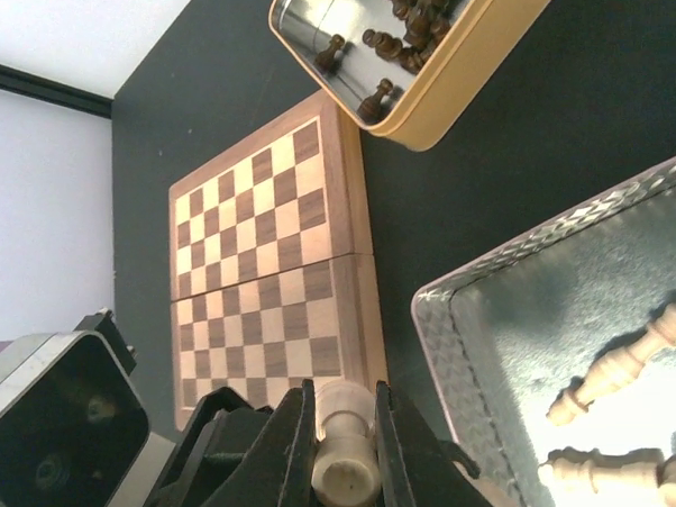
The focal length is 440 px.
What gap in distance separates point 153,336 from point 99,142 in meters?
0.45

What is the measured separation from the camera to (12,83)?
0.73m

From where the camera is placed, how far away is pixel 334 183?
1.129 feet

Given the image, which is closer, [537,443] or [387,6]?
[537,443]

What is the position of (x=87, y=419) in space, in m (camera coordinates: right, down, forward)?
(-0.066, 0.044, 0.114)

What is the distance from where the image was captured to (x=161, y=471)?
148 mm

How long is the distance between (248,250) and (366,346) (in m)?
0.16

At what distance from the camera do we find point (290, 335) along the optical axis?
36.6cm

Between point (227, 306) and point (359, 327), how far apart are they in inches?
6.72

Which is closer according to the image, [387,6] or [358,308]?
[358,308]

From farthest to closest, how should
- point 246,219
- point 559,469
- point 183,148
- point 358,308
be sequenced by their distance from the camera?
point 183,148, point 246,219, point 358,308, point 559,469

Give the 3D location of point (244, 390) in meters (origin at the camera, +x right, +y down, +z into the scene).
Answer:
(-0.087, 0.127, 0.406)

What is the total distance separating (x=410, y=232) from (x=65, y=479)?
257 millimetres

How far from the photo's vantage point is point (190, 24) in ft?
1.97

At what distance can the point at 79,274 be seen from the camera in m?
0.75

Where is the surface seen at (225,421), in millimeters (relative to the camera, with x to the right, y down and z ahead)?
(-38, 57, 148)

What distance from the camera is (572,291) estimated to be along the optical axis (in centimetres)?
24.3

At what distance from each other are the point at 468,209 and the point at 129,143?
0.62m

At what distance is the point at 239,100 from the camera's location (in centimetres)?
49.3

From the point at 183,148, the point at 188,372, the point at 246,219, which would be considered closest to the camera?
the point at 246,219

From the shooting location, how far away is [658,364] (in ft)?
0.70

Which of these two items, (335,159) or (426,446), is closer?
(426,446)

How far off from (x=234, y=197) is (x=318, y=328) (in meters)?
0.17
